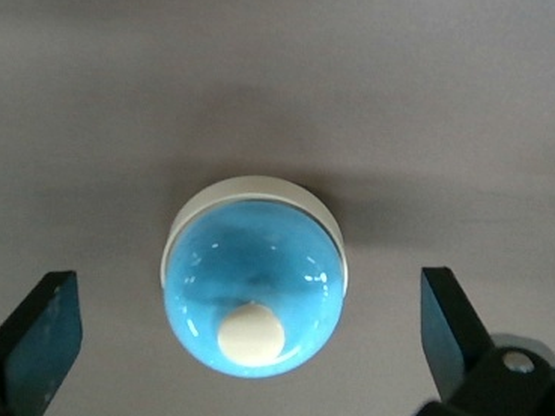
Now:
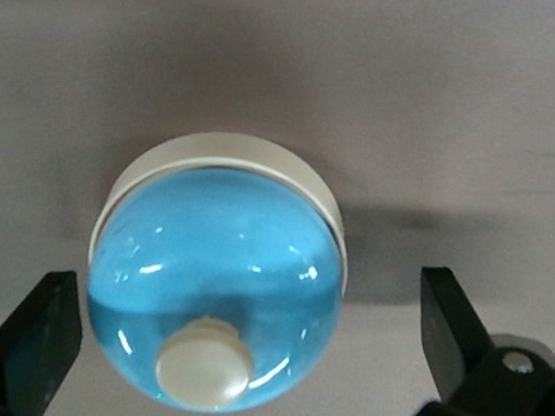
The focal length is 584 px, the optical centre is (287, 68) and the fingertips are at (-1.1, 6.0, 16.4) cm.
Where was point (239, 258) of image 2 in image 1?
[272, 263]
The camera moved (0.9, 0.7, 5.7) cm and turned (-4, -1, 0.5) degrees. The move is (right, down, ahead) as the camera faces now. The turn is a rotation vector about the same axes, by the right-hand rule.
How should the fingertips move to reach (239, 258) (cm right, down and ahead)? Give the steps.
Match in image 1: (272, 263)
Lens distortion: small
Corrected for the turn = (272, 263) rotated by (4, 1, -0.5) degrees = (284, 219)
Parallax in x = 284 - 239 = 45 px
Pixels from centre = 284 - 287 = -3 px
Depth = (focal length · move right - pixels from centre · move ahead) / parallax = (584 · 0.9 - (-3) · 5.7) / 45 = (525.6 - (-17.1)) / 45 = 542.7 / 45 = 12.1 cm
Right of the camera = (x - centre x) · depth / focal length = (239 - 287) · 12.1 / 584 = -1.0 cm
Down from the camera = (y - centre y) · depth / focal length = (258 - 68) · 12.1 / 584 = 3.9 cm
From the fingertips = (right, down, depth) - fingertips = (-1.0, 3.9, 12.1) - (-1.1, 6.0, 16.4) = (0.1, -2.1, -4.3) cm
Would the fingertips close on that exact spot? no
